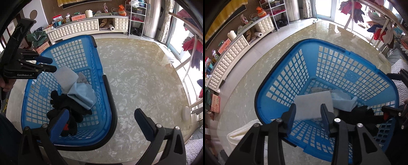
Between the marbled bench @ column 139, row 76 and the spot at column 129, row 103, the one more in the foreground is the spot at column 129, row 103.
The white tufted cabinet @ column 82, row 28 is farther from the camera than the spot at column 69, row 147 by 111.0 cm.
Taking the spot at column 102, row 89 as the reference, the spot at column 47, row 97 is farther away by 8.5 cm.
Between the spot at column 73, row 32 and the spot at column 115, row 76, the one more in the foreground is the spot at column 115, row 76.
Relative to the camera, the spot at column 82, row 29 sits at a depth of 120.3 cm.
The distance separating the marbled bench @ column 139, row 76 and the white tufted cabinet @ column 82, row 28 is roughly 153.1 cm.
